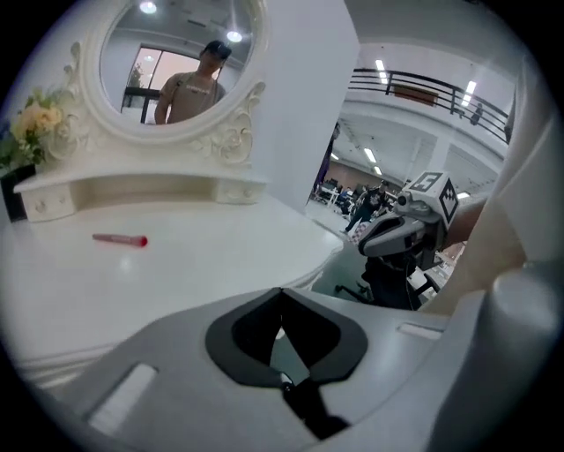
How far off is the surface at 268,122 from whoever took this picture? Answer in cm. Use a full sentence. Seen from the camera, the surface at 268,122 lies at a depth of 46.0 cm.
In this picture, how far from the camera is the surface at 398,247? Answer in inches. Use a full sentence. In this image, the depth of the surface at 398,247 is roughly 6.2 in.
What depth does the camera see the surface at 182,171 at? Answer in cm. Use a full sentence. The surface at 182,171 appears at a camera distance of 26.8 cm.
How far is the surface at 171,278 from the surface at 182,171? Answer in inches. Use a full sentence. Taking depth into account, the surface at 171,278 and the surface at 182,171 are 9.9 in apart.
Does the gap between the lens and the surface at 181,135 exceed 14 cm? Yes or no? Yes
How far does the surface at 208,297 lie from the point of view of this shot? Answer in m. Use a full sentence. From the lens, the surface at 208,297 is about 0.152 m away.
